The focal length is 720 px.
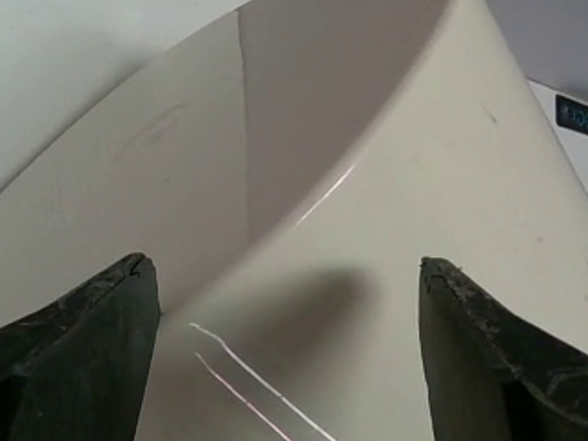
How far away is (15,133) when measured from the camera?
0.35 m

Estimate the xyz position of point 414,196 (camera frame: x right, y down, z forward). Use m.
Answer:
(0.029, -0.006, 0.169)

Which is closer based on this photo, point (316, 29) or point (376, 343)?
point (376, 343)

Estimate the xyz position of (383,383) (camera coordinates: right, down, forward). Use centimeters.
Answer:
(2.1, 3.8, 16.7)

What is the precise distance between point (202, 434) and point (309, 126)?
0.08 m

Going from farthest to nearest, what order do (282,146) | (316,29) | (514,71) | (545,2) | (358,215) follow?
(545,2)
(316,29)
(514,71)
(282,146)
(358,215)

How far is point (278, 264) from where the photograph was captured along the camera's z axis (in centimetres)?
15.4

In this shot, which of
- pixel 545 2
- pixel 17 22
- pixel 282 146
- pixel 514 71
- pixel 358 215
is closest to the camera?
pixel 358 215

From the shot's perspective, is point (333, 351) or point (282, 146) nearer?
point (333, 351)

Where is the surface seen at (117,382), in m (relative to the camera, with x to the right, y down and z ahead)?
(-0.029, 0.027, 0.120)

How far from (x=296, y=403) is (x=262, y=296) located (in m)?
0.03

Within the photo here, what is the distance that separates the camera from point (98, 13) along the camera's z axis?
38.3cm

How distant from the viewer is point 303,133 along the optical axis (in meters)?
0.18

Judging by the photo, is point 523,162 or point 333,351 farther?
point 523,162

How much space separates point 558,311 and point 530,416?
0.15 m

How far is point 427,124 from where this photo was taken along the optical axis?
0.17 meters

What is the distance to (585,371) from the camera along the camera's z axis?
0.09 meters

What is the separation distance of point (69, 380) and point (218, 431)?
64 millimetres

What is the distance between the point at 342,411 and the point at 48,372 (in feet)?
0.29

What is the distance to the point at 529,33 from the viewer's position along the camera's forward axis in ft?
1.83

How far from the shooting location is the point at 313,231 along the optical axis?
156 mm

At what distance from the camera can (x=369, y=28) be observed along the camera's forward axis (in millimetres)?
207
